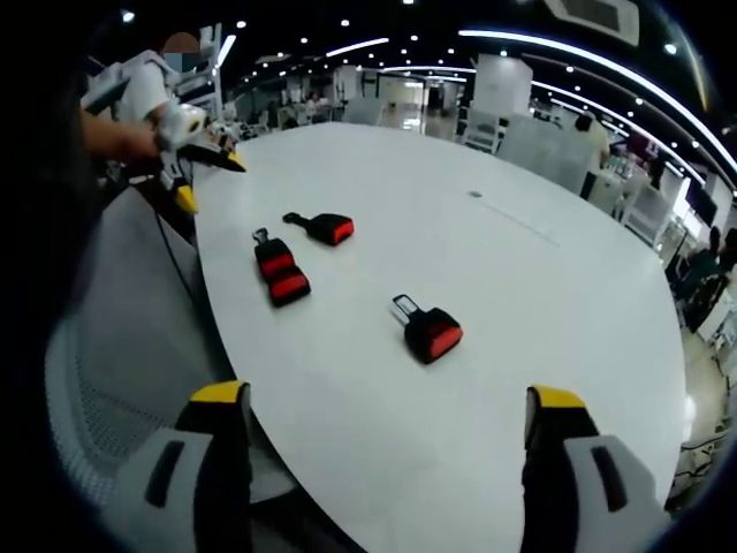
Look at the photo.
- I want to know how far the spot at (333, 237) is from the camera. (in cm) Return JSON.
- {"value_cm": 37.1}
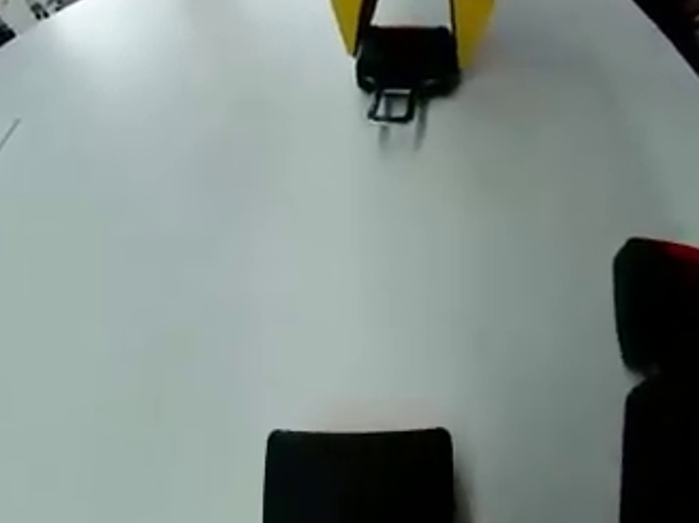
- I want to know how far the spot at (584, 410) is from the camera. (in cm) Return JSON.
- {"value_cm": 13.0}
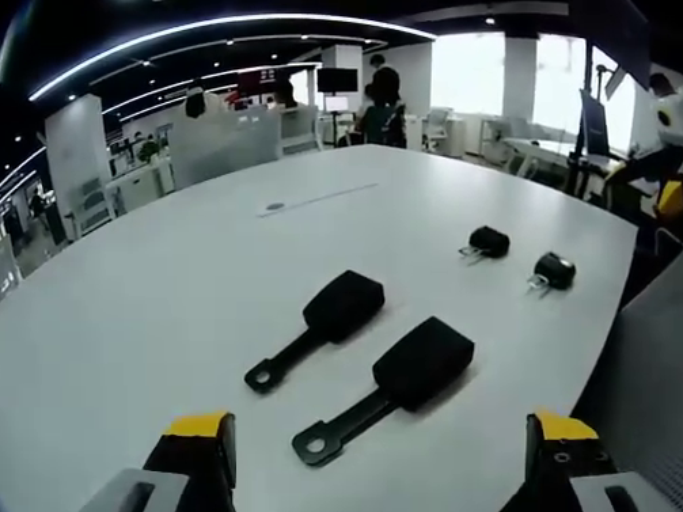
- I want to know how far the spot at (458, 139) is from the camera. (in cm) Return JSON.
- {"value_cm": 412.2}
